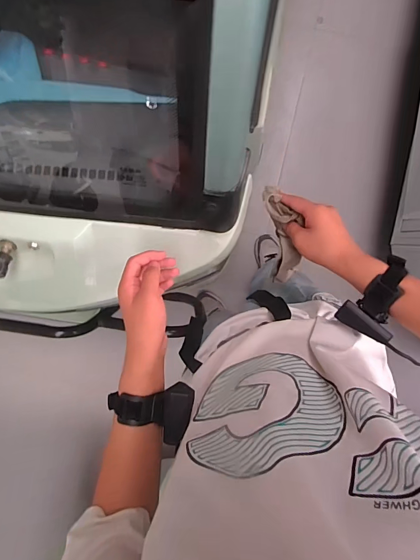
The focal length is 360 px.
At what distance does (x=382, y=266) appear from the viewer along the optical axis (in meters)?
0.435

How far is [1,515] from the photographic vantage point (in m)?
1.716

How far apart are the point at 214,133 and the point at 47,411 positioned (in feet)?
6.393

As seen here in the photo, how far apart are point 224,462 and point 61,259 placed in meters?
0.392

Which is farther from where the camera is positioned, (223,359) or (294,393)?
(223,359)

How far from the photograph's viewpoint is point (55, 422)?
74.98 inches

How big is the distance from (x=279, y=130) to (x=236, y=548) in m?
1.332

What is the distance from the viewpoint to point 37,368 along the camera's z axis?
181.0cm

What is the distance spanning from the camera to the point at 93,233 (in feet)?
1.758

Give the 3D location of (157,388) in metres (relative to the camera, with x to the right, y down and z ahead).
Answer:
(-0.065, 0.135, 0.441)

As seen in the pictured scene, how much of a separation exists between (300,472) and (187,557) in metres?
0.103

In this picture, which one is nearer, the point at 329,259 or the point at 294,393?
the point at 294,393

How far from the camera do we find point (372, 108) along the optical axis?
54.05 inches

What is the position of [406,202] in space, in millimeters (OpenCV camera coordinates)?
(599, -238, 1106)

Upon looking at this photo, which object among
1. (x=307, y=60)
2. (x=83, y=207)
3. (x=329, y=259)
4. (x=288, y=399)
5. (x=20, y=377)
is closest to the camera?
(x=288, y=399)

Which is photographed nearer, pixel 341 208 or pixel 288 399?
pixel 288 399

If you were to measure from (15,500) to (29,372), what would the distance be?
2.132 feet

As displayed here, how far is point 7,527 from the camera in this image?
1717 mm

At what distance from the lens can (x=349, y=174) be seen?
1.391 meters

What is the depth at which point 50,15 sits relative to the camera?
1230 mm

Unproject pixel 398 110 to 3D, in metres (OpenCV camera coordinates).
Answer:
(0.676, -0.608, 1.309)

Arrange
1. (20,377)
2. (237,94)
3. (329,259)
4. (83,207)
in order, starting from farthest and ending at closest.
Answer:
(20,377) → (83,207) → (329,259) → (237,94)

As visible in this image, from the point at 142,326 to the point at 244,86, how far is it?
0.908 feet
